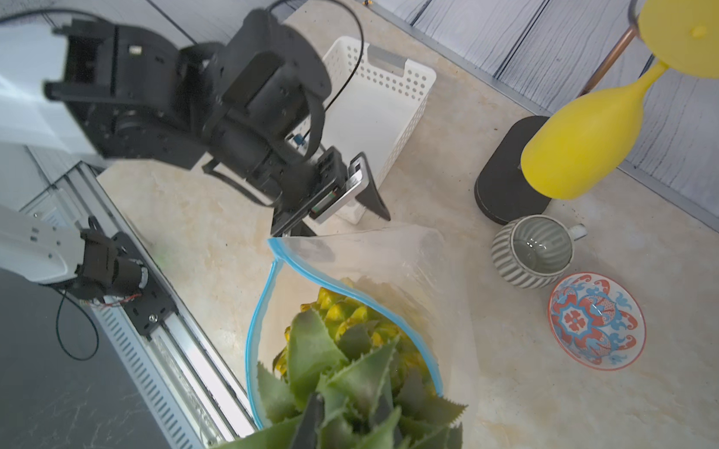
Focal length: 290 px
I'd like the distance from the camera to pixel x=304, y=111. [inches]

~9 in

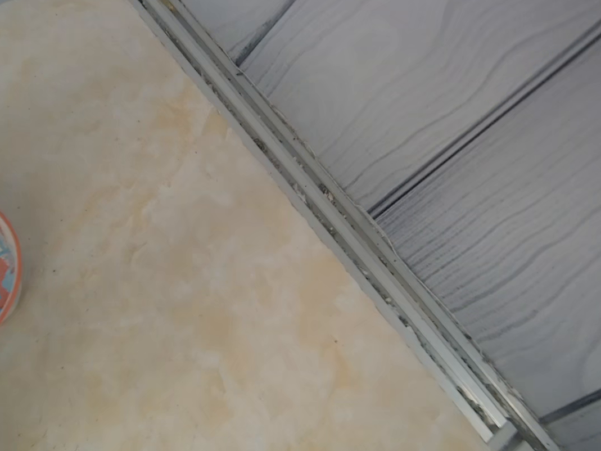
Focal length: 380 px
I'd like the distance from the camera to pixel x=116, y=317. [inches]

~11 in

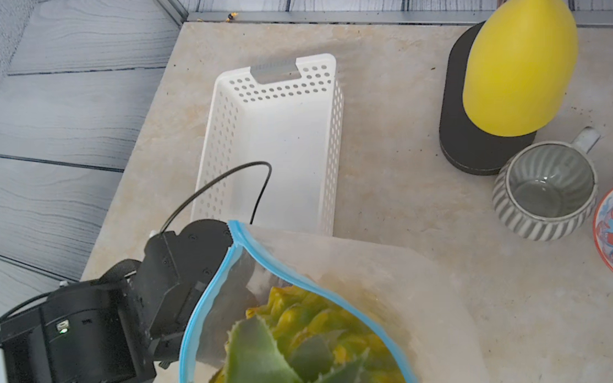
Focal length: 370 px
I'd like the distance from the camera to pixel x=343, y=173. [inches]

~22 in

